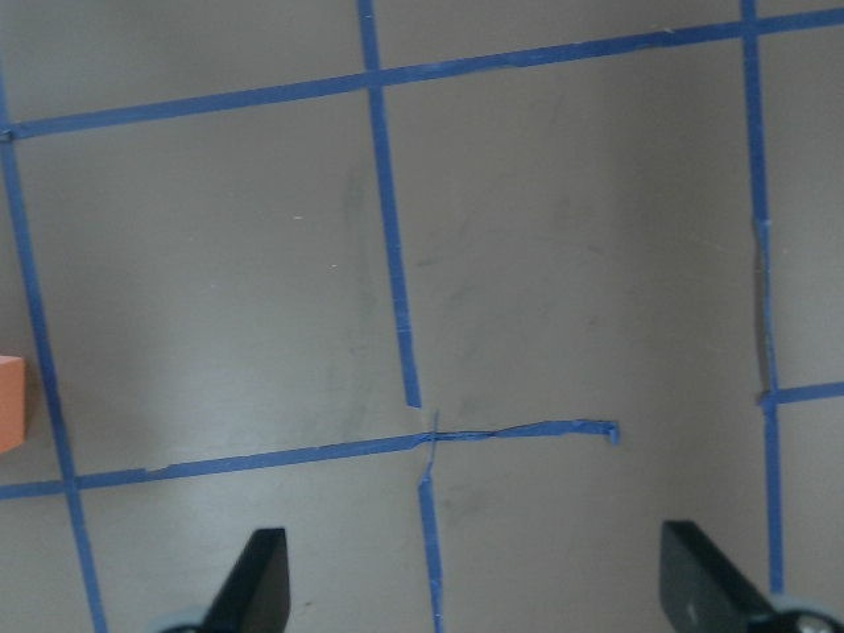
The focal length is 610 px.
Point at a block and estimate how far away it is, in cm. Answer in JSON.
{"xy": [13, 429], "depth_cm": 40.8}
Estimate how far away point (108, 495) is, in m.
0.426
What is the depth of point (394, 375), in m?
0.411
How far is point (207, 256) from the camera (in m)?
0.401
